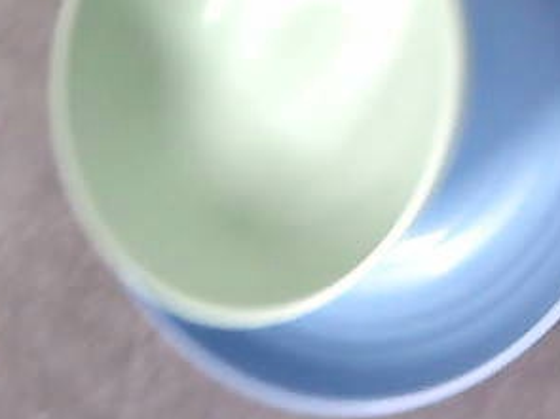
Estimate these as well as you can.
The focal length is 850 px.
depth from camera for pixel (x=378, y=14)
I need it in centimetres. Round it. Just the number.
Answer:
27
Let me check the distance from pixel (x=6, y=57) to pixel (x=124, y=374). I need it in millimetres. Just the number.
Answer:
143
